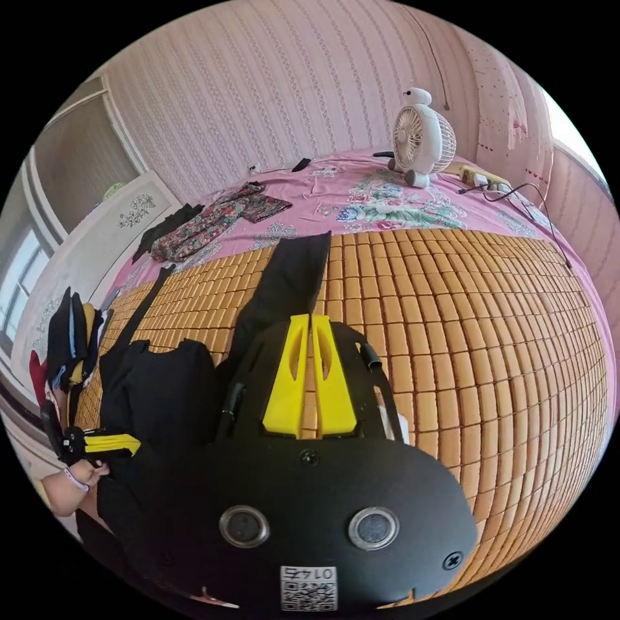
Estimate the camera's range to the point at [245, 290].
288 millimeters
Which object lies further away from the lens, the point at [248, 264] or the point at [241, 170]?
the point at [241, 170]
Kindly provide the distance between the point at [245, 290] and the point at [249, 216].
325 millimeters
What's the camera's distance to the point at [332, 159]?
711 millimeters
